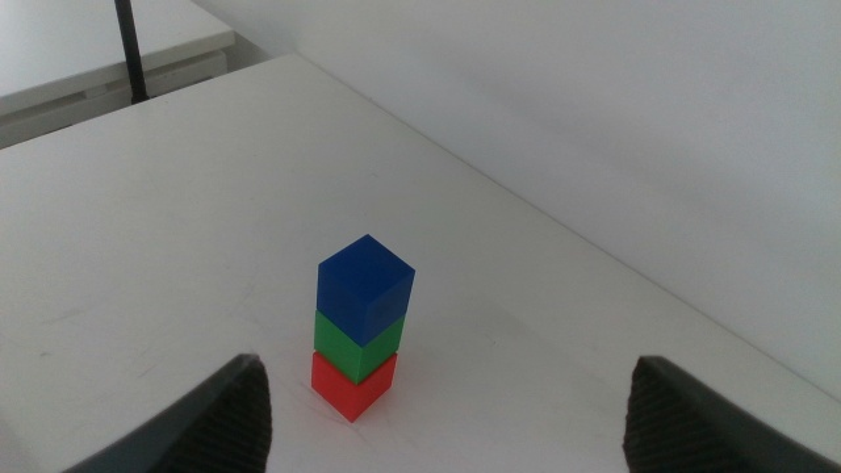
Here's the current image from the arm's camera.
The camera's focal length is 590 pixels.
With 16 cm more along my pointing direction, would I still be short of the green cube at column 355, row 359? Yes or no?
yes
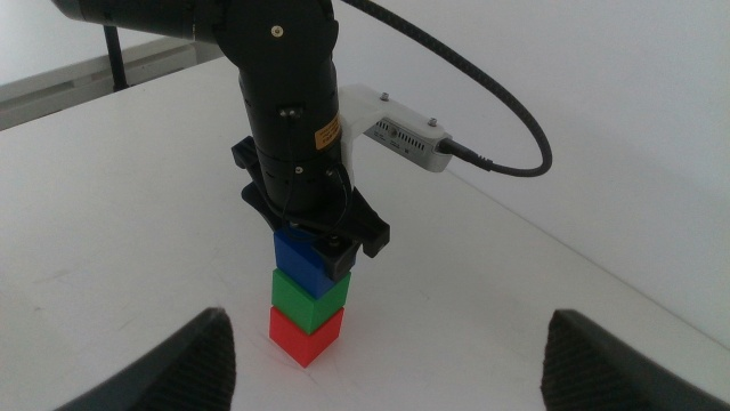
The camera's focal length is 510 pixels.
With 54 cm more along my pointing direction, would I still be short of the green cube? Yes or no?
no
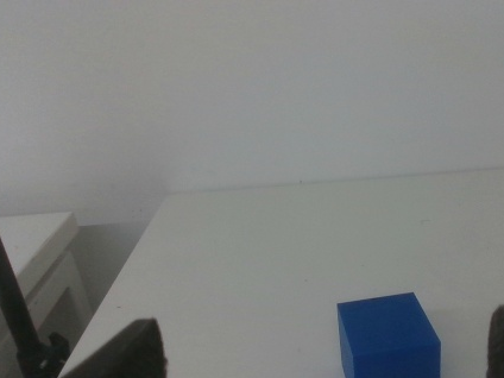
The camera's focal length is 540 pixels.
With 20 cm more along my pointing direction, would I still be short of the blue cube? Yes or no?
no
